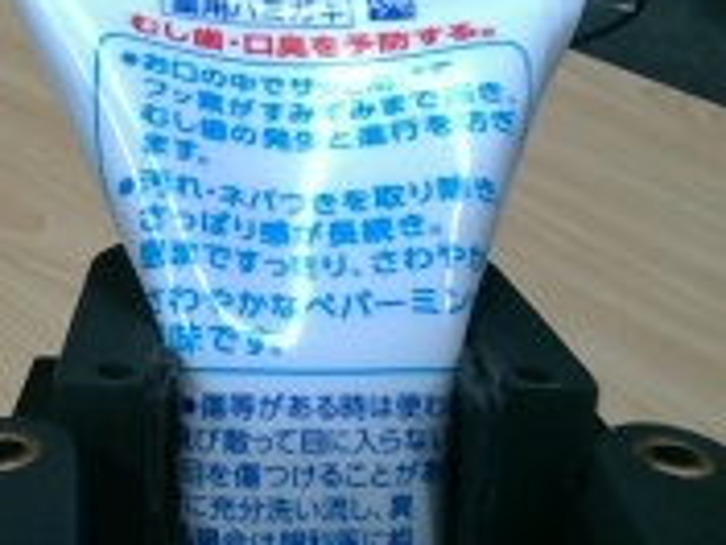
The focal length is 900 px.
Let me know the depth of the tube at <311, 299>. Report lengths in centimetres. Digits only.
8.3
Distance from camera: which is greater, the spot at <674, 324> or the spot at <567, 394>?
spot at <674, 324>
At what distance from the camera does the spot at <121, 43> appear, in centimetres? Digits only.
8.3
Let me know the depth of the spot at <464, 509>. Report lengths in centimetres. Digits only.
8.4
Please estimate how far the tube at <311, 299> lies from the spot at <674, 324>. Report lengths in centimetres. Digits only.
28.3
